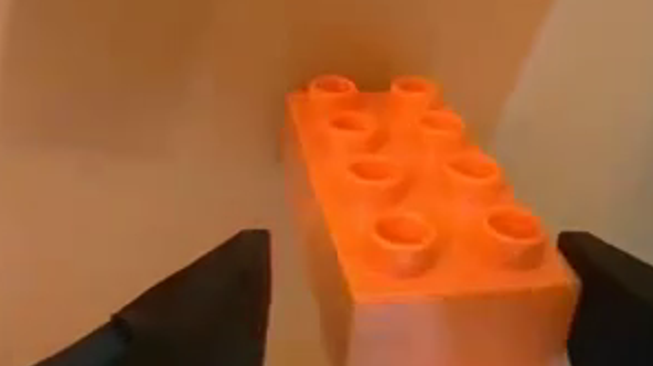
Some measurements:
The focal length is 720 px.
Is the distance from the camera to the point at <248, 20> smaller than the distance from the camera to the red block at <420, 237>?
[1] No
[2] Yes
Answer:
[1]
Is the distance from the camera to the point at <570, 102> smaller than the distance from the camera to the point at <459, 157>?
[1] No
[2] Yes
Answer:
[1]
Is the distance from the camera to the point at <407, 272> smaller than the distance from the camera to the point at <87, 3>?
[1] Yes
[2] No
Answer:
[1]
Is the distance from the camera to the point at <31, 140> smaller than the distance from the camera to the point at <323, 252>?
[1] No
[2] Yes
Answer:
[1]
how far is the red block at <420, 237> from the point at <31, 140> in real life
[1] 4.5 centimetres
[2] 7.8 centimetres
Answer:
[2]
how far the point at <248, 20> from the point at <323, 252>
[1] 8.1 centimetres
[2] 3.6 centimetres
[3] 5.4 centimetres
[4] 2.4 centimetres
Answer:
[3]
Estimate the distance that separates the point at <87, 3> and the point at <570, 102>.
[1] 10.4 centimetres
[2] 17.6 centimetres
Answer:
[1]
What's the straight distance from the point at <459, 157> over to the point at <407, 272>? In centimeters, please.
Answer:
3.0 centimetres
